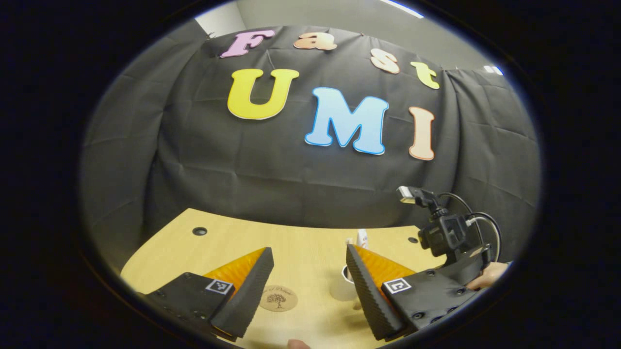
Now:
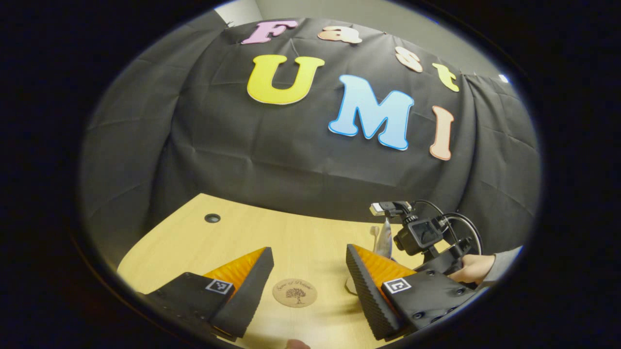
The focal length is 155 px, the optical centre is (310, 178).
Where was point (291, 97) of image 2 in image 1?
[268, 111]
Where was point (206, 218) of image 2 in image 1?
[194, 231]
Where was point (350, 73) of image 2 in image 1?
[323, 83]
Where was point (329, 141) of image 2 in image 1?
[306, 152]
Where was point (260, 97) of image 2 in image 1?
[239, 113]
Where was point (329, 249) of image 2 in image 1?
[312, 257]
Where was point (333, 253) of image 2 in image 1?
[316, 261]
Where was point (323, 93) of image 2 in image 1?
[300, 105]
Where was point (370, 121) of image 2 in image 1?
[344, 130]
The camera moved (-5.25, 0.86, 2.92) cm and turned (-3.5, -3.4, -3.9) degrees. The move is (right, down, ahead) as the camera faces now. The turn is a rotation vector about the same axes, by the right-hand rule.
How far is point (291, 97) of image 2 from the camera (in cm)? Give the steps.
Match in image 1: (268, 111)
Lens distortion: too large to triangulate
Depth by eye ≈ 65.8 cm
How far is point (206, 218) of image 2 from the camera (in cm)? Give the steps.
Match in image 1: (194, 231)
Lens distortion: too large to triangulate
Depth by eye ≈ 45.5 cm
